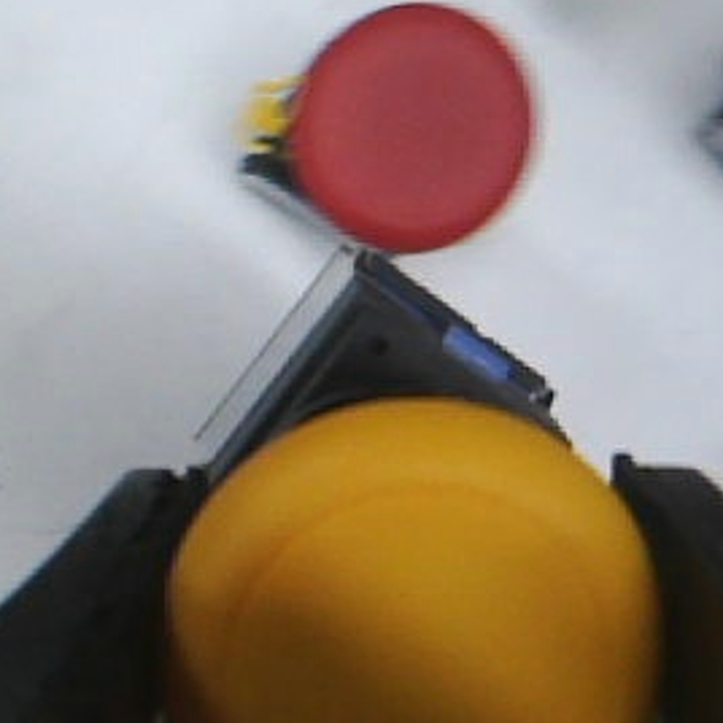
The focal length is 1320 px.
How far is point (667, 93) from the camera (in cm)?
28.0
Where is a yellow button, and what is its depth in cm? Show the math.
Pixel: (414, 597)
Endpoints: (171, 650), (656, 650)
Size in pixels = 656 − 171 = 485 px
Real size ≈ 3.7 cm
Distance from the camera = focal length × real size / size in pixels = 1320 × 3.7 / 485 = 10.1 cm
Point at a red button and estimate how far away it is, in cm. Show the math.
Pixel: (408, 138)
Endpoints: (305, 79), (519, 174)
Size in pixels = √((519 − 305)² + (174 − 79)²) = 234 px
Real size ≈ 3.5 cm
Distance from the camera = focal length × real size / size in pixels = 1320 × 3.5 / 234 = 19.7 cm
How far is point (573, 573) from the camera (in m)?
0.10
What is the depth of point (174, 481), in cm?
11.8
